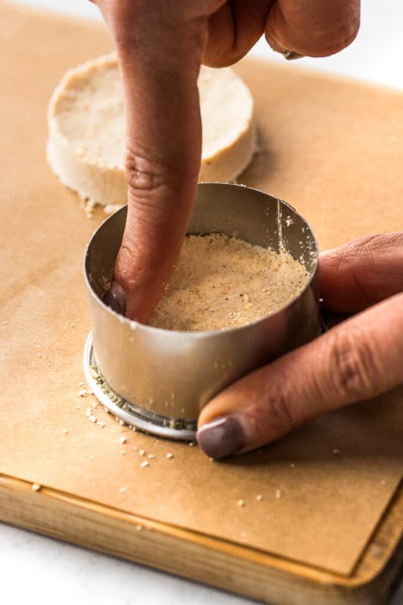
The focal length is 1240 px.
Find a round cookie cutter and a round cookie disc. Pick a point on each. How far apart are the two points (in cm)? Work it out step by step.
Round cookie cutter: at (195, 358), depth ~ 28.7 cm
Round cookie disc: at (105, 129), depth ~ 40.7 cm
Gap in the image plane ~ 7.6 cm
Depth gap = 40.7 - 28.7 = 12.0 cm
Straight-line distance = sqrt(gap in the image plane**2 + depth gap**2) = sqrt(7.6**2 + 12.0**2) = 14.2 cm
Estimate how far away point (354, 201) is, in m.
0.385
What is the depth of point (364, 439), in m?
0.297
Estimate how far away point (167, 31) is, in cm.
28.0
